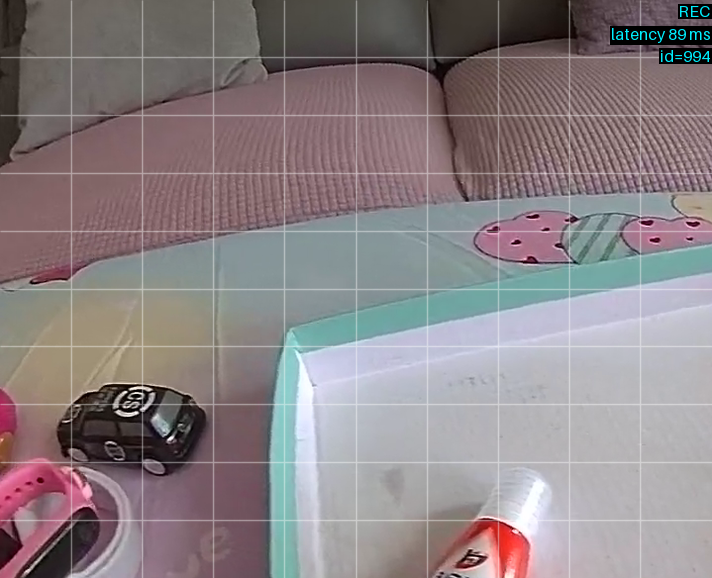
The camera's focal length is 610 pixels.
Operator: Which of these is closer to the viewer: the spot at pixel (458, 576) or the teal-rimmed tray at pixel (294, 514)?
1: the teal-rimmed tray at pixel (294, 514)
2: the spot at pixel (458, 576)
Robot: 2
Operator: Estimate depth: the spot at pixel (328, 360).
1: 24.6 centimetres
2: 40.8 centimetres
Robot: 1
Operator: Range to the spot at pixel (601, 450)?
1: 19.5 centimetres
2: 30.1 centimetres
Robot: 1
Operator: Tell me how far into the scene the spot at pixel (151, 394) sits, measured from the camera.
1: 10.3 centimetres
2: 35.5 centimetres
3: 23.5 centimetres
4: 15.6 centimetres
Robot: 3
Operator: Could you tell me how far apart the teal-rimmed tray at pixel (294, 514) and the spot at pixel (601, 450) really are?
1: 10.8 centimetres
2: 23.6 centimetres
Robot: 1
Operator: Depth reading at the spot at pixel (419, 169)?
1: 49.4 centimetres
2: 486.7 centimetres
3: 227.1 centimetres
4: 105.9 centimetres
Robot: 1
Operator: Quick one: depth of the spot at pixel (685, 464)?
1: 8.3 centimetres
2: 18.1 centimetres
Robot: 2
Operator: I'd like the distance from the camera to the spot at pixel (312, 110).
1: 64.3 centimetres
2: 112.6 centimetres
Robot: 1
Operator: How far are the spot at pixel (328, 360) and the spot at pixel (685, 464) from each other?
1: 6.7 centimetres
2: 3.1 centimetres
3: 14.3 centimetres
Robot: 3
